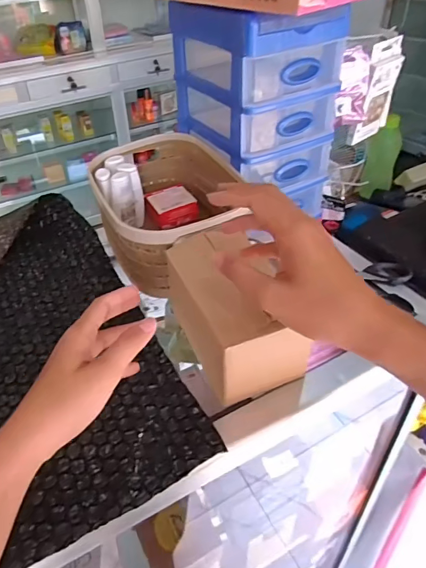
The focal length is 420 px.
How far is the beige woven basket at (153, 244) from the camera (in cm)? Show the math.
Edge pixels: (222, 156), (117, 262)
True size ≈ 18.5 cm
Apparent size = √((222 - 117)² + (262 - 156)²) = 149 px
Distance = focal length · true size / apparent size = 420 · 18.5 / 149 = 52.1 cm
